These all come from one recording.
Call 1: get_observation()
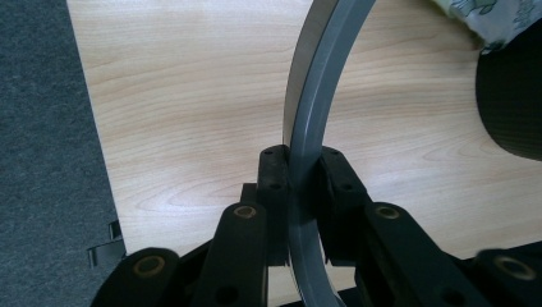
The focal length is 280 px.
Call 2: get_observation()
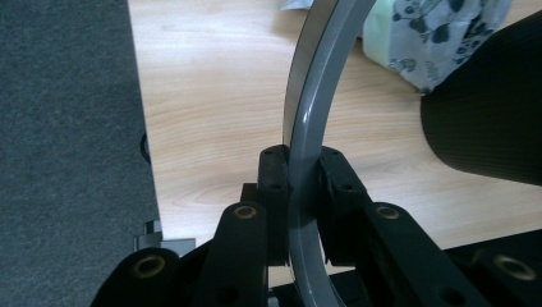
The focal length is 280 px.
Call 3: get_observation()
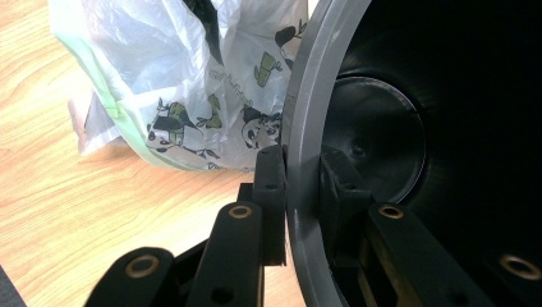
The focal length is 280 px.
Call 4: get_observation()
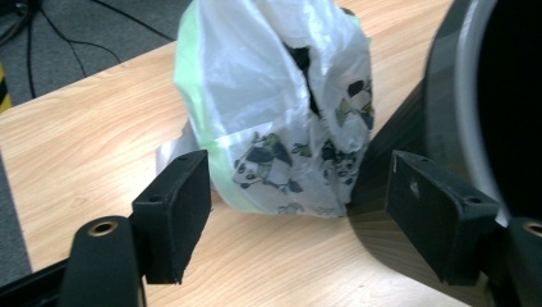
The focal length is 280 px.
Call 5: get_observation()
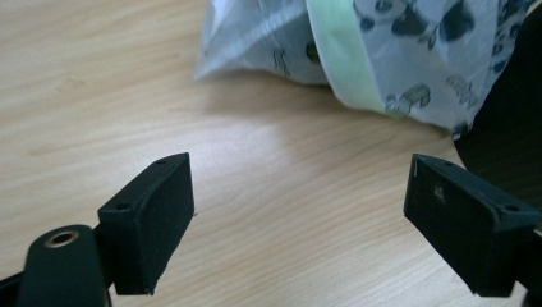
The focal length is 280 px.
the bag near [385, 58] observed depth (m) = 0.181
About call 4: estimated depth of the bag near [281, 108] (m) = 0.238
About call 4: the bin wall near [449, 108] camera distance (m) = 0.118
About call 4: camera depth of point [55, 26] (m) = 1.227
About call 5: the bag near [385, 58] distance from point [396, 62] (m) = 0.009
